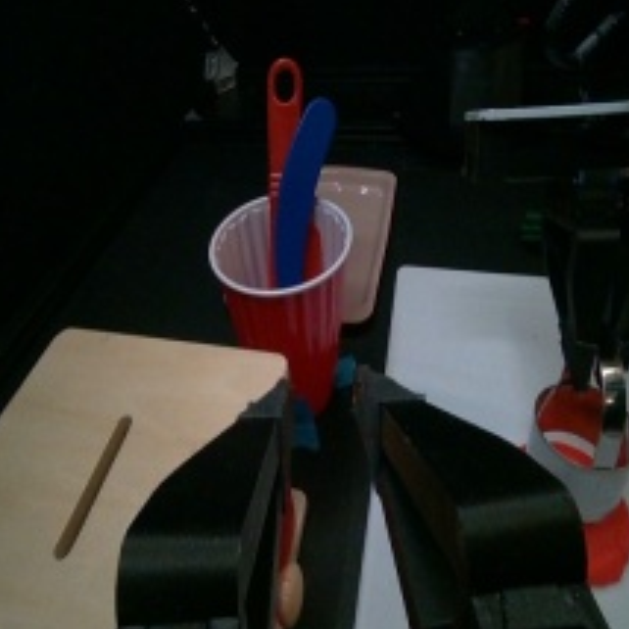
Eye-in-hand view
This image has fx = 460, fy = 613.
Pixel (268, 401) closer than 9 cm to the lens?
no
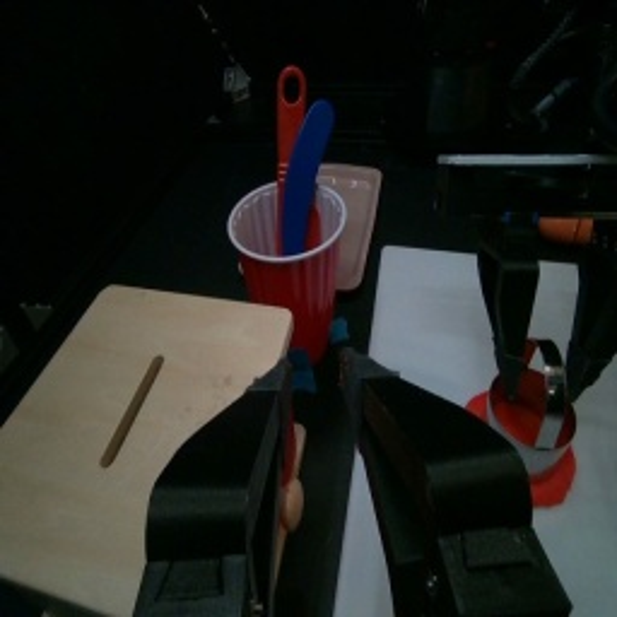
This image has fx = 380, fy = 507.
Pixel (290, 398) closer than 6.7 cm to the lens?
no
